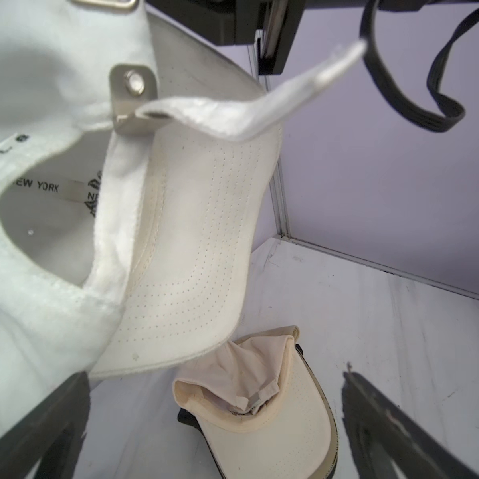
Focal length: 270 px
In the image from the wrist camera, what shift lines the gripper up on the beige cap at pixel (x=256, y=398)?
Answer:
Right 0.057m; down 0.293m.
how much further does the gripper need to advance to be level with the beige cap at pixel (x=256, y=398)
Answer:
0.191m.
